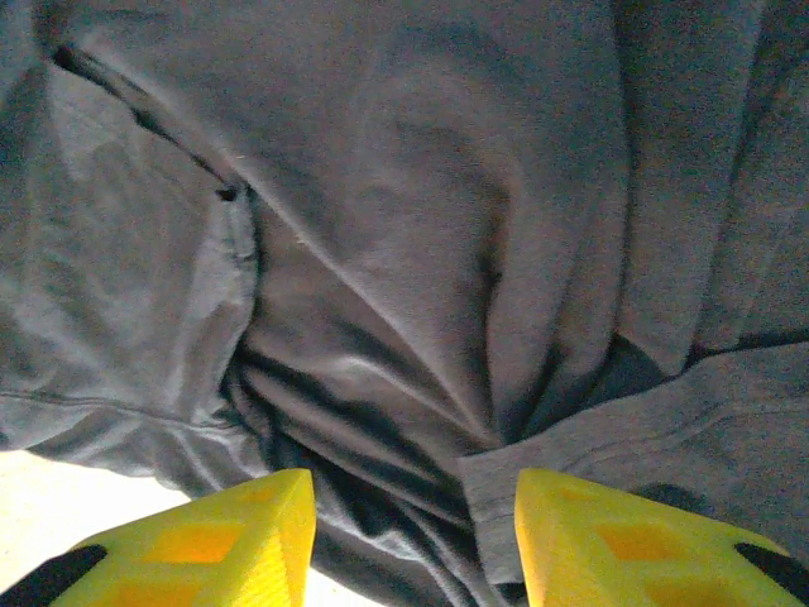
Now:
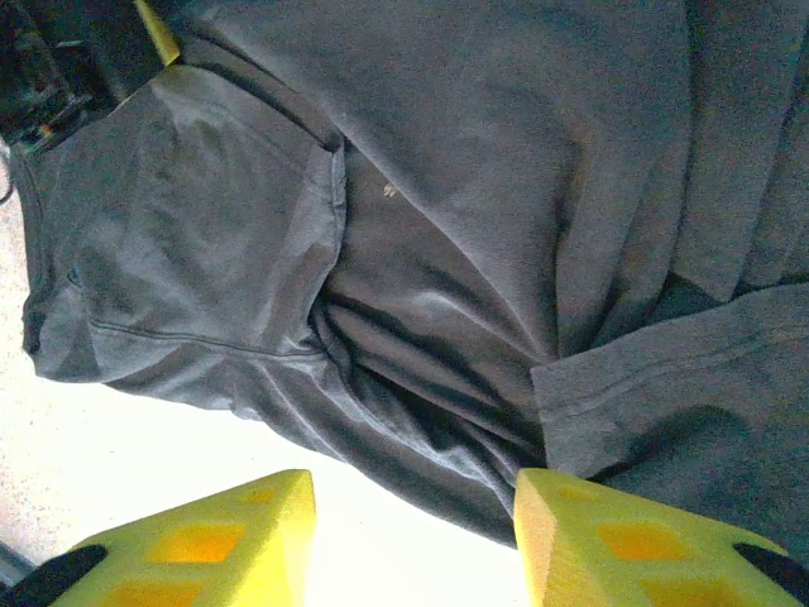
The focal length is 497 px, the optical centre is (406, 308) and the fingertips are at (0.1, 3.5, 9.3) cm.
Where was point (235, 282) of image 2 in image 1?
[143, 342]
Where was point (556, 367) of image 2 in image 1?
[486, 460]
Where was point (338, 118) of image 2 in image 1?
[236, 160]
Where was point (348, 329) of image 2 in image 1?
[267, 393]
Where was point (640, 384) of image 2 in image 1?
[582, 471]
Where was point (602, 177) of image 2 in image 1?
[531, 231]
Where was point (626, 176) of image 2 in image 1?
[558, 229]
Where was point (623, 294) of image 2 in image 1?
[564, 360]
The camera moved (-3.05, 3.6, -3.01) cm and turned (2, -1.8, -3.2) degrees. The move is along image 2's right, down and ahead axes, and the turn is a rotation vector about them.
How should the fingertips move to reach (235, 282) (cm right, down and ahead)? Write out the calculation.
In image 1: (143, 342)
Lens distortion: small
Corrected for the turn = (143, 342) rotated by (-2, 1.8, 3.2) degrees = (160, 345)
Disparity in x = 160 − 235 = -75 px
Pixels from centre = 160 − 406 = -246 px
Depth = (focal length × move right − pixels from centre × move ahead) ÷ disparity = (497 × (-3.05) − (-246) × (-3.01)) ÷ (-75) = (-1515.85 − 740.46) ÷ (-75) = -2256.31 ÷ (-75) = 30.1 cm
Right of the camera = (x − centre x) × depth ÷ focal length = (235 − 406) × 30.1 ÷ 497 = -10.4 cm
Down from the camera = (y − centre y) × depth ÷ focal length = (282 − 308) × 30.1 ÷ 497 = -1.6 cm
From the fingertips = (right, down, depth) − fingertips = (-10.4, -1.6, 30.1) − (0.1, 3.5, 9.3) = (-10.5, -5.1, 20.8) cm
If I closed now, would that point be between the fingertips? no
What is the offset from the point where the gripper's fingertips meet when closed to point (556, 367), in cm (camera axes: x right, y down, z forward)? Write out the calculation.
In image 1: (486, 460)
Lens distortion: small
Corrected for the turn = (486, 460) rotated by (-2, 1.8, 3.2) degrees = (494, 485)
Disparity in y = 485 − 367 = 118 px
Pixels from centre = 485 − 308 = 177 px
Depth = (focal length × move down − pixels from centre × move ahead) ÷ disparity = (497 × 3.6 − 177 × (-3.01)) ÷ 118 = (1789.2 − (-532.77)) ÷ 118 = 2321.97 ÷ 118 = 19.7 cm
Right of the camera = (x − centre x) × depth ÷ focal length = (556 − 406) × 19.7 ÷ 497 = 5.9 cm
Down from the camera = (y − centre y) × depth ÷ focal length = (367 − 308) × 19.7 ÷ 497 = 2.3 cm
From the fingertips = (right, down, depth) − fingertips = (5.9, 2.3, 19.7) − (0.1, 3.5, 9.3) = (5.8, -1.2, 10.4) cm
If I closed now, would that point be between the fingertips? no
